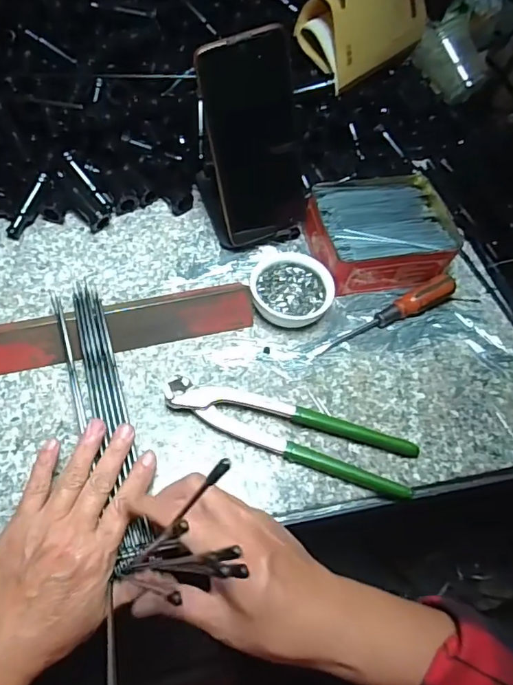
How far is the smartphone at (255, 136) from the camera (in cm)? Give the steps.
Edges: (236, 34), (257, 245)
Real size parallel to the image plane ~ 18.4 cm
Apparent size = sqrt((257 - 236)**2 + (245 - 34)**2) = 212 px
Focal length ~ 490 px
Depth = focal length * real size / apparent size = 490 * 18.4 / 212 = 42.5 cm
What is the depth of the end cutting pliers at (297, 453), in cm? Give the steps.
Edges: (173, 379), (417, 457)
Real size parallel to the image plane ~ 20.1 cm
Apparent size = sqrt((417 - 173)**2 + (457 - 379)**2) = 256 px
Depth = focal length * real size / apparent size = 490 * 20.1 / 256 = 38.5 cm
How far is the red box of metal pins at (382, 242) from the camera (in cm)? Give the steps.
Edges: (304, 236), (460, 236)
Real size parallel to the image plane ~ 15.0 cm
Apparent size = 460 - 304 = 156 px
Depth = focal length * real size / apparent size = 490 * 15.0 / 156 = 47.1 cm
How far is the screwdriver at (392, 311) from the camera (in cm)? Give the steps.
Edges: (309, 355), (456, 282)
Real size parallel to the image plane ~ 14.7 cm
Apparent size = sqrt((456 - 309)**2 + (355 - 282)**2) = 164 px
Depth = focal length * real size / apparent size = 490 * 14.7 / 164 = 43.9 cm
